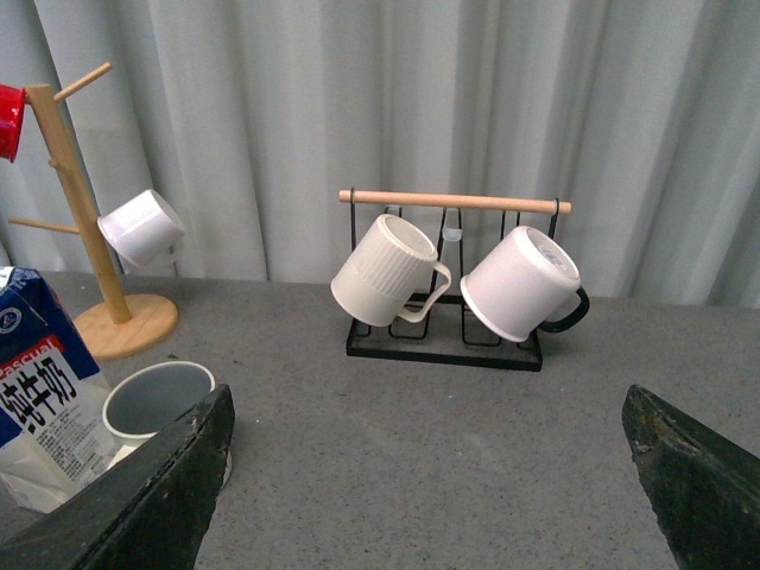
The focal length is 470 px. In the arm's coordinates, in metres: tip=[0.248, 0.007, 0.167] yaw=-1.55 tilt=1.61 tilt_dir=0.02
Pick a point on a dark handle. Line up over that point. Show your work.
Dark handle: at (561, 325)
Where the gripper would land: below the picture
Gap right in the picture ≈ 0.181 m
Gap up in the picture ≈ 0.354 m
Picture right, in the arm's axes = (cos(yaw), sin(yaw)) = (cos(-1.55), sin(-1.55)) = (0.021, -1.000)
Picture up, in the arm's axes = (-sin(yaw), cos(yaw)) = (1.000, 0.021)
Move = gap right · picture right + gap up · picture up = 0.181 · (0.021, -1.000) + 0.354 · (1.000, 0.021) = (0.358, -0.174) m
New position = tip + move = (0.248, 0.007) + (0.358, -0.174) = (0.606, -0.167) m
Length of the move = √(0.358² + (-0.174)²) = 0.398 m
Lined up before moving (within 0.02 m)? 0.398 ≥ 0.02, so no
